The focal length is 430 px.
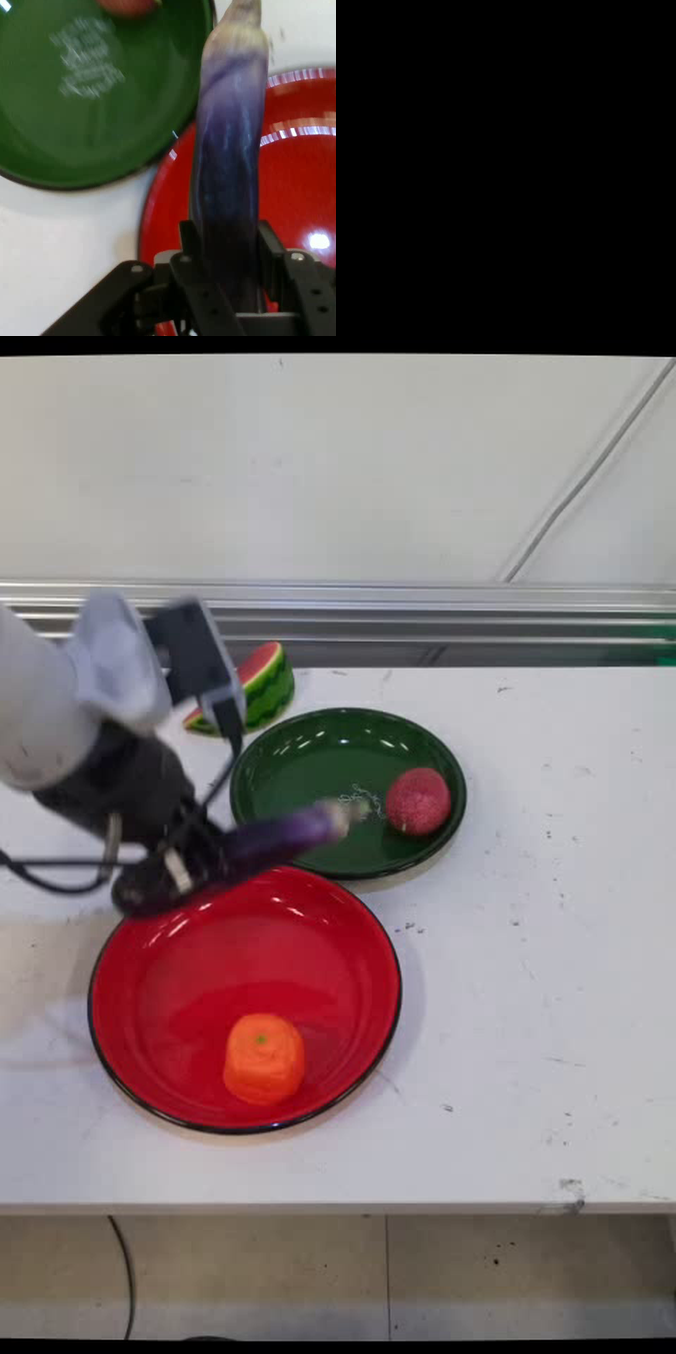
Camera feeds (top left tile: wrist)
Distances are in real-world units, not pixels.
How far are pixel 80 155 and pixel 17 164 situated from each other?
5.0 cm

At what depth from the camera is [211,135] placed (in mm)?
161

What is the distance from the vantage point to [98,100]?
14.01 inches

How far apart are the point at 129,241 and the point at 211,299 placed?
236mm

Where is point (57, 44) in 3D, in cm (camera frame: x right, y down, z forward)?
(-9.5, -10.6, 36.9)

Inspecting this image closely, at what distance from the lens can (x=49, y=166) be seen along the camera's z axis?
1.128 feet

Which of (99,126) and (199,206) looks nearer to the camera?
(199,206)

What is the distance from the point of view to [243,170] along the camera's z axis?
0.527ft

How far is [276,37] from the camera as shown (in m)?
0.343

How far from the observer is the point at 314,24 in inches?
13.40

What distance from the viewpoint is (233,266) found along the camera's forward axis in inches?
6.49

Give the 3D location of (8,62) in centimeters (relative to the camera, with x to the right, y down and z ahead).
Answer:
(-13.8, -9.2, 37.1)

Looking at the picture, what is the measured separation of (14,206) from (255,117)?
260mm

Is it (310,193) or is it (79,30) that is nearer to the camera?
(310,193)

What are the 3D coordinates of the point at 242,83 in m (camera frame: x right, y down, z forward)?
(0.026, -0.030, 0.155)

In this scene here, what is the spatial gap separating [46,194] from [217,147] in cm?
23.0

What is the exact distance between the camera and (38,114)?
0.362 meters

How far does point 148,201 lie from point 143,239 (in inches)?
1.06

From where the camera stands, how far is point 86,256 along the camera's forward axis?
34.3 cm

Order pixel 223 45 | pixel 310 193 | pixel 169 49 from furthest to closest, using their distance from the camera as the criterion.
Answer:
pixel 169 49
pixel 310 193
pixel 223 45

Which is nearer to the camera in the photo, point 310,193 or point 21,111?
point 310,193

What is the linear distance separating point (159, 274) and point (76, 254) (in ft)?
0.719

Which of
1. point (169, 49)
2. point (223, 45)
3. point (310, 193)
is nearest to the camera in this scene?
point (223, 45)
